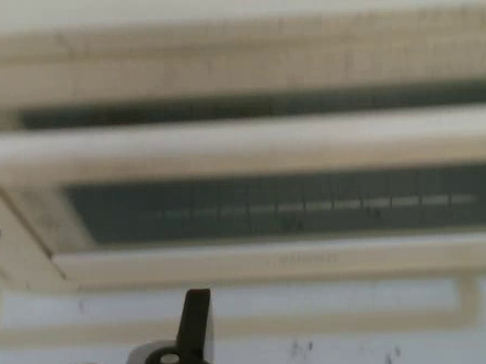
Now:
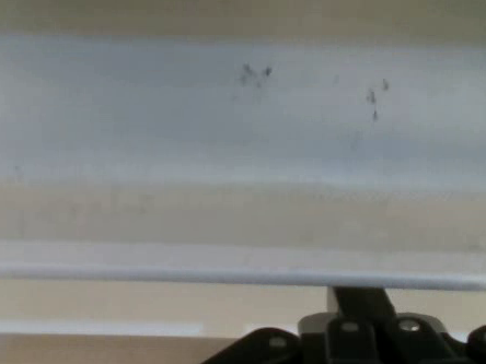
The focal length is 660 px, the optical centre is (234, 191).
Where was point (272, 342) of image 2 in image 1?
on the gripper
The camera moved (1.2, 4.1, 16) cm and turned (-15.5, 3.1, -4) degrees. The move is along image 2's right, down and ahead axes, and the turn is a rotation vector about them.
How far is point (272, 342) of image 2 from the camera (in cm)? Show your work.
Same point in image 1: it moves with the camera, so can't triangulate
Depth ≈ 13.2 cm
